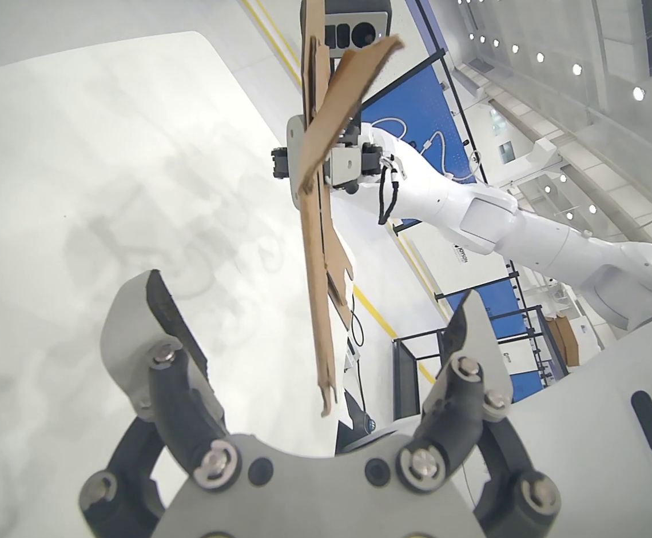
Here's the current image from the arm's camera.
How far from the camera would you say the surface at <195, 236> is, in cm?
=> 34 cm
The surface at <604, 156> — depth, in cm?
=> 386 cm
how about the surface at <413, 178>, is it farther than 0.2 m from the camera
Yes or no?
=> yes
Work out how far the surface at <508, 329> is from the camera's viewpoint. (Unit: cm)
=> 325 cm
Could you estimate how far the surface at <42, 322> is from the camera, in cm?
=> 19 cm
